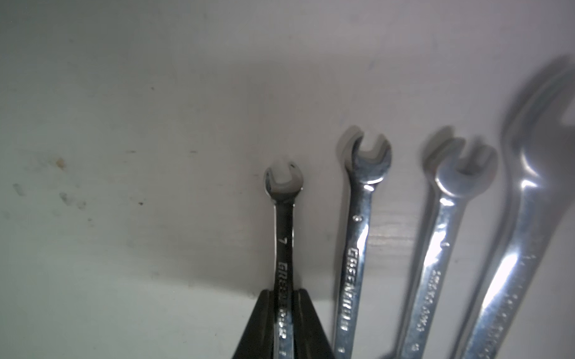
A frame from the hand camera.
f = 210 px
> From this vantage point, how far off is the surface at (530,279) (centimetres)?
8.3 centimetres
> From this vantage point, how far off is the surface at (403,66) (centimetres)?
6.5 centimetres
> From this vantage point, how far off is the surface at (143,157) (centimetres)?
8.3 centimetres
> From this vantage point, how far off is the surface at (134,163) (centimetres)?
8.4 centimetres
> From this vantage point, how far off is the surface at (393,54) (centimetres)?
6.4 centimetres
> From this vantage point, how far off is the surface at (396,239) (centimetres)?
8.4 centimetres
